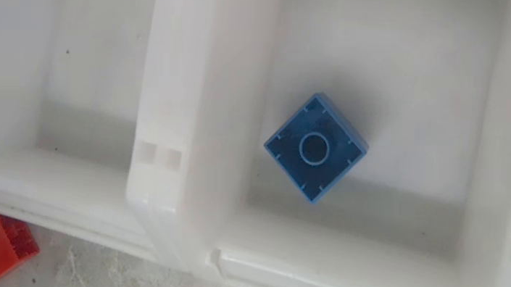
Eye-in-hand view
<question>To grasp the blue lego at x=317, y=146, what opening width is needed?</question>
<answer>0.034 m</answer>
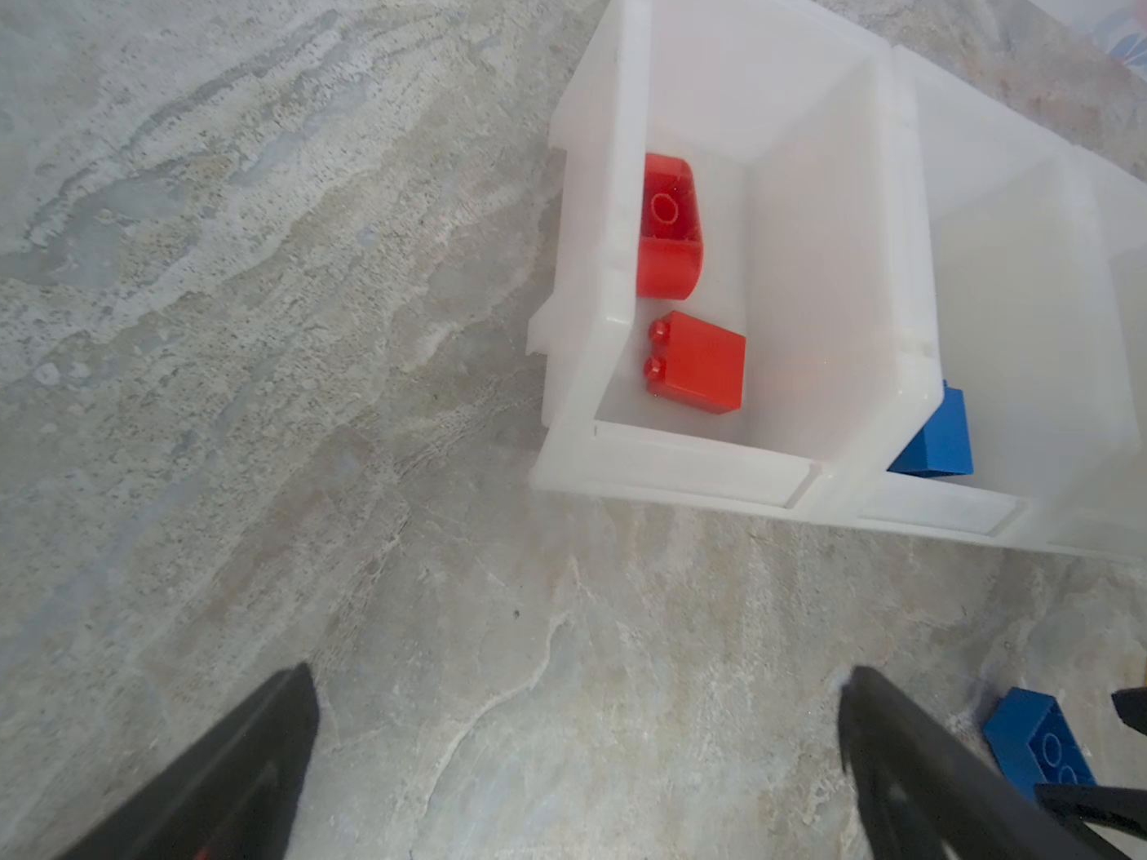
<question>To grasp the red lego at x=695, y=365, what opening width is needed?</question>
<answer>0.042 m</answer>
